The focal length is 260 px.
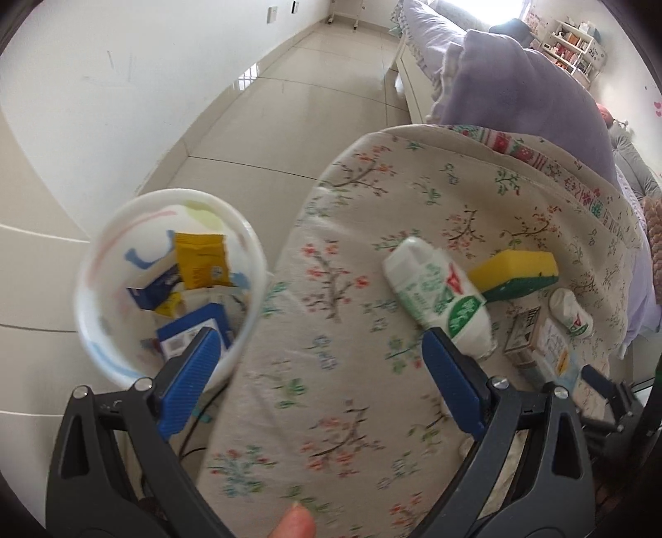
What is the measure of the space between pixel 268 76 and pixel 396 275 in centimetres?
115.7

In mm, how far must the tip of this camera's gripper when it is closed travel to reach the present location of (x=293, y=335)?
40

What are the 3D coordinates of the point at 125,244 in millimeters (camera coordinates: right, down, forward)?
(-209, -17, 215)

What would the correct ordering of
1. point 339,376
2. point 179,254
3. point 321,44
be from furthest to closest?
1. point 321,44
2. point 179,254
3. point 339,376

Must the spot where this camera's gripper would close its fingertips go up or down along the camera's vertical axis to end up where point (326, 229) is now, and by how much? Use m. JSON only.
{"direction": "up", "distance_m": 0.059}

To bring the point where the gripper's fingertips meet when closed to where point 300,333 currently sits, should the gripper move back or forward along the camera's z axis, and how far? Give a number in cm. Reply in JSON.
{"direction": "forward", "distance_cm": 3.4}

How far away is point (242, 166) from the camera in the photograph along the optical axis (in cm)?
64.4

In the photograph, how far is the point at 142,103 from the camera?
361 mm

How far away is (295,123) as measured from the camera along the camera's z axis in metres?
0.765

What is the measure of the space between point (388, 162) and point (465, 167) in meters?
0.079

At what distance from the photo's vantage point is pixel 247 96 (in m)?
0.812

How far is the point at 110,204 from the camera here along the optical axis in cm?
38.0

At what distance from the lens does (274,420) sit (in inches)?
5.40

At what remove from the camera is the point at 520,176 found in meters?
0.183

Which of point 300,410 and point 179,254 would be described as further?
point 179,254

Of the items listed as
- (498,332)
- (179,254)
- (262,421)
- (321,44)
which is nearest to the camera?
(262,421)

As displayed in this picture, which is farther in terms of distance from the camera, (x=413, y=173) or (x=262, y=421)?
(x=413, y=173)

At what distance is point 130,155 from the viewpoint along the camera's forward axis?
1.295ft

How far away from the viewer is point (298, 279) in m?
0.179

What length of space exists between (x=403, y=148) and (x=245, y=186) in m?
0.477

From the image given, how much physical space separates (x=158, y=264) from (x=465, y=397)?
1.007ft

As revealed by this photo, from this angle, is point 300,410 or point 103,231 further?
point 103,231

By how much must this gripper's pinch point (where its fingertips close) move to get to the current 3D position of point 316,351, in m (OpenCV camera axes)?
(-0.002, 0.025, 0.032)

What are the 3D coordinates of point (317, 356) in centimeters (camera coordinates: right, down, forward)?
(-0.2, 6.3, 16.1)

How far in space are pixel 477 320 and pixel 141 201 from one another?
0.312m

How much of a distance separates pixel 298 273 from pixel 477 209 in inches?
7.67

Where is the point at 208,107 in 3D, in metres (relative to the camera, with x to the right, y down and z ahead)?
(-0.353, -0.481, 0.638)
